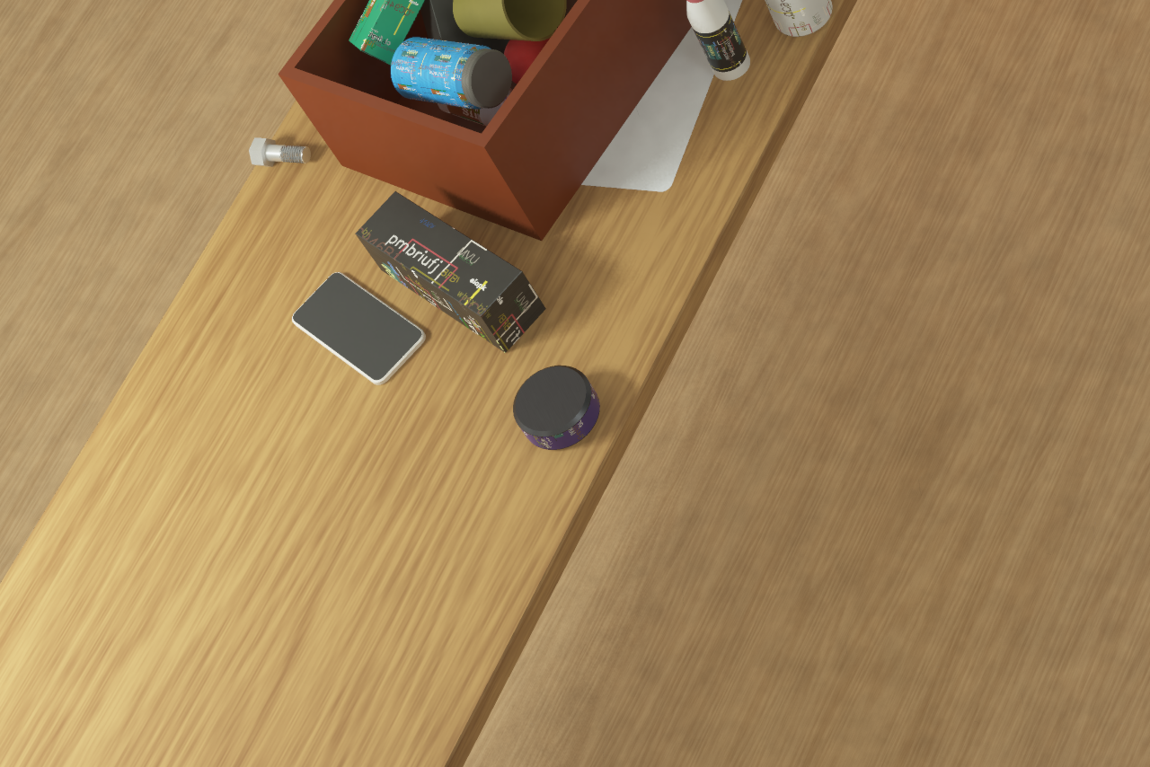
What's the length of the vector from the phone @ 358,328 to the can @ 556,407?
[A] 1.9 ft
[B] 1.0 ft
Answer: [B] 1.0 ft
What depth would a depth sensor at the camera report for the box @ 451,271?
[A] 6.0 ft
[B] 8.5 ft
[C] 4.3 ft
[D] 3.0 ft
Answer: [B] 8.5 ft
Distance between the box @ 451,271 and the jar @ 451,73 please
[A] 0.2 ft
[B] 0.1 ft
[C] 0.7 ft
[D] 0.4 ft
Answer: [C] 0.7 ft
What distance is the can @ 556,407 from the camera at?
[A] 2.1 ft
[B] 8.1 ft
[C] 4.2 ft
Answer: [B] 8.1 ft
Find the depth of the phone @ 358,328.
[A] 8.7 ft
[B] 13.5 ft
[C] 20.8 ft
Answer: [A] 8.7 ft
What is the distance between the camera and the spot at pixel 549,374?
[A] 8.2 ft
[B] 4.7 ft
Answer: [A] 8.2 ft
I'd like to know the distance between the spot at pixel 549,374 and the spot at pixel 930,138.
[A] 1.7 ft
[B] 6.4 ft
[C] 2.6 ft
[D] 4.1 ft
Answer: [D] 4.1 ft
